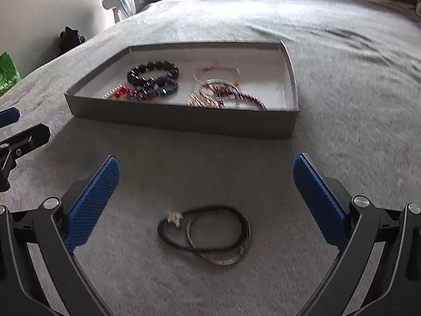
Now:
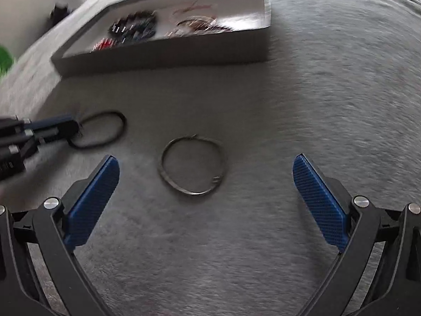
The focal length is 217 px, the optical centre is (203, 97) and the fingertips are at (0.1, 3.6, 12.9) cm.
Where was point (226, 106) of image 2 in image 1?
[251, 182]
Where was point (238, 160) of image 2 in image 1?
[262, 234]
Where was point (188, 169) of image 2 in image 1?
[214, 239]
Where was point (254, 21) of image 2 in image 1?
[277, 93]
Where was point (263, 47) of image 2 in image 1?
[289, 126]
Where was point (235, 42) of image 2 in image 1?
[264, 120]
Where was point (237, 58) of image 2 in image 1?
[263, 134]
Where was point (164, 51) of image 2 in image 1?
[190, 117]
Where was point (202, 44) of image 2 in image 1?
[230, 118]
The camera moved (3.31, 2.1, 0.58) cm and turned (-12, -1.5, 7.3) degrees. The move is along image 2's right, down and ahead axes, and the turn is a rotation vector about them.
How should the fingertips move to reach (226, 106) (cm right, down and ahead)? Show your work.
Match in image 1: (251, 182)
Lens distortion: too large to triangulate
Depth by eye: about 16.6 cm
Right of the camera = (x - centre x) * depth / focal length = (226 - 203) * 16.6 / 217 = 1.8 cm
Down from the camera = (y - centre y) * depth / focal length = (106 - 97) * 16.6 / 217 = 0.7 cm
Offset = (right, down, depth) - fingertips = (1.8, 0.7, 16.6) - (0.1, 3.6, 12.9) = (1.7, -2.9, 3.7) cm
If I closed now, would that point be between the fingertips? no
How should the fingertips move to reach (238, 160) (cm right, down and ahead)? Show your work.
Match in image 1: (262, 234)
Lens distortion: too large to triangulate
Depth by eye: about 13.2 cm
Right of the camera = (x - centre x) * depth / focal length = (238 - 203) * 13.2 / 217 = 2.1 cm
Down from the camera = (y - centre y) * depth / focal length = (160 - 97) * 13.2 / 217 = 3.8 cm
Offset = (right, down, depth) - fingertips = (2.1, 3.8, 13.2) - (0.1, 3.6, 12.9) = (2.0, 0.2, 0.3) cm
If I closed now, would that point be between the fingertips? maybe
